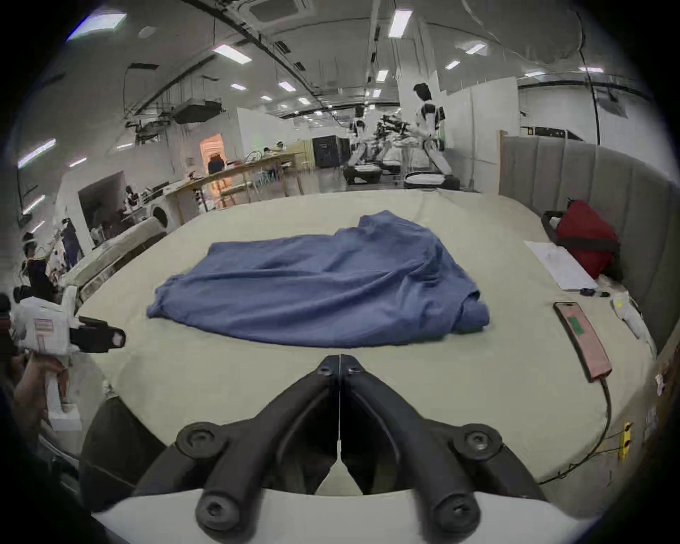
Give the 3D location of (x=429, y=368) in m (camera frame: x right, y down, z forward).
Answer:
(0.100, 0.108, 0.196)

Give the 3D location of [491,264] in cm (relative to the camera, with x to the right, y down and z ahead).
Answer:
(31.0, -1.7, 33.6)

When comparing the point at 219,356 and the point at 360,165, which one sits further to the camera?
the point at 360,165

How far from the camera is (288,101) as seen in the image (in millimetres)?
6033

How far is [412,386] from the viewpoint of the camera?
18.2 centimetres

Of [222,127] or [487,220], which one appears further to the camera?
[222,127]

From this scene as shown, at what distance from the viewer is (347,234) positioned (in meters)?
0.452

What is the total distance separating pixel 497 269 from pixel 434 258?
15.5 centimetres

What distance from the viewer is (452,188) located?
2.018m

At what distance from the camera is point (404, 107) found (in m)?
4.028

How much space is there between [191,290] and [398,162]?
4867 millimetres

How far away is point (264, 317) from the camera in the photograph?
0.887 feet

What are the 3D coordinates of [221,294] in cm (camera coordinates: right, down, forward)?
(-21.9, 4.1, 33.0)

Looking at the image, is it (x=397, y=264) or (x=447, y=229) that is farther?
(x=447, y=229)

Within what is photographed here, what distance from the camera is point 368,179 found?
344.8cm

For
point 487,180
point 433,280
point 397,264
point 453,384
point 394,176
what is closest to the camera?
point 453,384

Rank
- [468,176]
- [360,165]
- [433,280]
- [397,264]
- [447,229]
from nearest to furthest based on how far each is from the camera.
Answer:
1. [433,280]
2. [397,264]
3. [447,229]
4. [468,176]
5. [360,165]

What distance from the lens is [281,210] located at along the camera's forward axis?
0.849m

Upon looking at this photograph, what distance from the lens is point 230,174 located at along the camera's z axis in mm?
1697

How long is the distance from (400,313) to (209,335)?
0.288 metres

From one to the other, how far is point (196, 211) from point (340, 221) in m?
2.887

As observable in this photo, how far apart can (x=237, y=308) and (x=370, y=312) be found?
20.9 centimetres

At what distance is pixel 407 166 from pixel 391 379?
4412 mm
